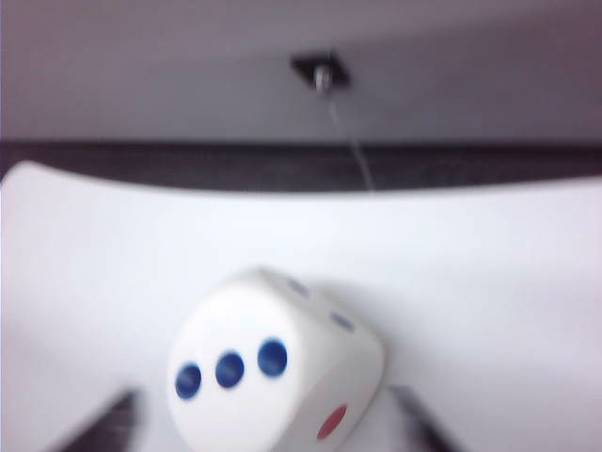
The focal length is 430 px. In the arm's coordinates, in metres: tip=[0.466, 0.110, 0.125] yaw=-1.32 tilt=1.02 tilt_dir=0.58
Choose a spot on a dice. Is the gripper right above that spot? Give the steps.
Dice: pixel (275, 371)
Where the gripper would land: (439, 400)
Offset right in the image ≈ -0.050 m
Offset up in the image ≈ 0.010 m
Image right, in the arm's axes = (cos(yaw), sin(yaw)) = (cos(-1.32), sin(-1.32)) = (0.248, -0.969)
Image up, in the arm's axes = (-sin(yaw), cos(yaw)) = (0.969, 0.248)
Move = offset right · image right + offset up · image up = -0.050 · (0.248, -0.969) + 0.010 · (0.969, 0.248) = (-0.003, 0.051) m
Target = tip + move = (0.466, 0.110) + (-0.003, 0.051) = (0.463, 0.161) m
Distance to move = √((-0.003)² + 0.051²) = 0.051 m
Lined up (within 0.02 m)? 0.051 ≥ 0.02, so no
